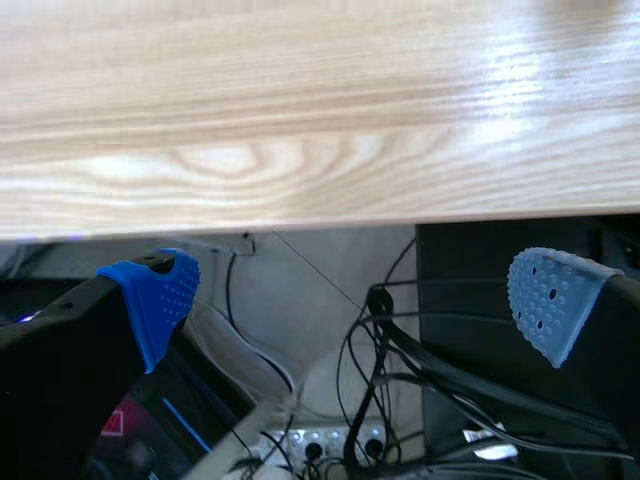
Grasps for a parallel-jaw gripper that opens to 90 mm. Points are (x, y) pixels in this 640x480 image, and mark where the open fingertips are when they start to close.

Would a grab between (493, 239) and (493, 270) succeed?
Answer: No

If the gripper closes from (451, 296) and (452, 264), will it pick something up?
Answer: Yes

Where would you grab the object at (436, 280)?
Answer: [[453, 301], [454, 259]]

